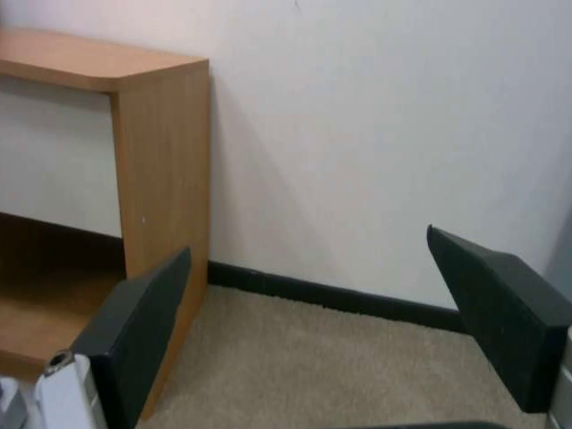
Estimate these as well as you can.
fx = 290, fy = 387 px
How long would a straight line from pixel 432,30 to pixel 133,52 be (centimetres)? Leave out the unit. 57.9
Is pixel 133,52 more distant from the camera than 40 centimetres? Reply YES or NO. YES
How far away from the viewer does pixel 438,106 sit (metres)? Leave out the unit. 0.619
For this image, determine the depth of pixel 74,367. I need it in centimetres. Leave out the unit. 6.7
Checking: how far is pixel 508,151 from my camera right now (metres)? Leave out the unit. 0.634
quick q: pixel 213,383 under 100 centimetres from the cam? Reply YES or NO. YES
